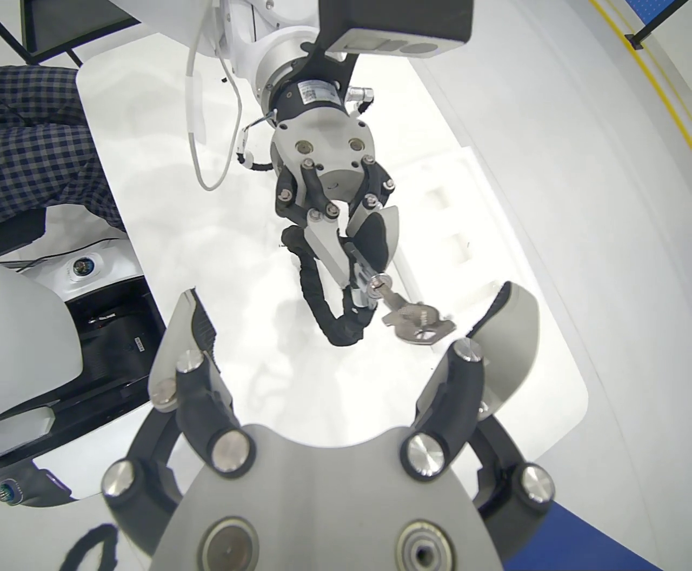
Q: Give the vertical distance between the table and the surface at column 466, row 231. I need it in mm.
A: ~25 mm.
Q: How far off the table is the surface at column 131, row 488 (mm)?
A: ~344 mm.
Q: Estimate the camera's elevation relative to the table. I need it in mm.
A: ~417 mm.
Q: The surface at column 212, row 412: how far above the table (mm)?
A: ~340 mm.
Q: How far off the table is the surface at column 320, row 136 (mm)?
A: ~250 mm.
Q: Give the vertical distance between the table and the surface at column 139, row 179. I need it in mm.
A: ~0 mm.
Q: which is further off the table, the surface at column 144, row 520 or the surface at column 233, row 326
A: The surface at column 144, row 520.
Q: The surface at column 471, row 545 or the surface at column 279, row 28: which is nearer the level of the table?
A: The surface at column 279, row 28.
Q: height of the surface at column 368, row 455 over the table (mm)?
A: ~356 mm.
